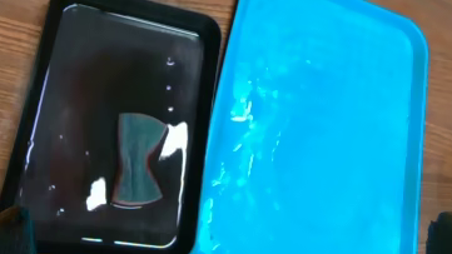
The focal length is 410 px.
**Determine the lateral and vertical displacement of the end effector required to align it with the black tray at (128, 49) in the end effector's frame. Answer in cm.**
Left 11.9 cm, then down 9.5 cm.

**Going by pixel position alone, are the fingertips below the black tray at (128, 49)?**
Yes.

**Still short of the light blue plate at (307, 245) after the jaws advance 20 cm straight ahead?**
Yes.

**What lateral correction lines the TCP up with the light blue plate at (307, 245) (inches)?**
Right 3.6 in.

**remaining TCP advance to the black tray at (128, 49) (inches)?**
14.4 in.

